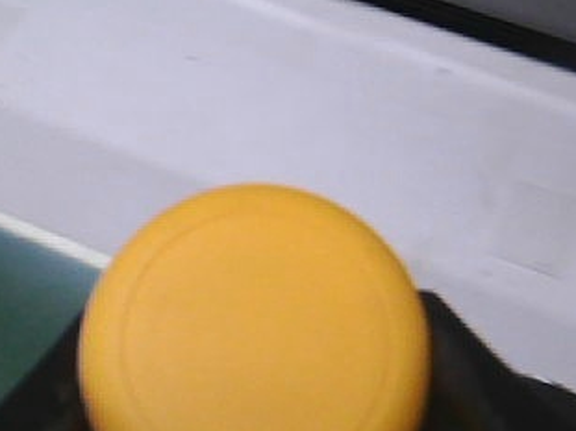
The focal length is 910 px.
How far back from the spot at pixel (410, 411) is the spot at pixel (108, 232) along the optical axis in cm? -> About 28.2 cm
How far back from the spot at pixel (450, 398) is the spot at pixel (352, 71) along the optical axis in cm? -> About 33.5 cm
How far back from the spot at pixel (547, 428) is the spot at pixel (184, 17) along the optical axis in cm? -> About 35.3 cm
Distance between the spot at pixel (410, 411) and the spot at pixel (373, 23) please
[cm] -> About 36.1 cm
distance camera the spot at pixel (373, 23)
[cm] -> About 43.9 cm
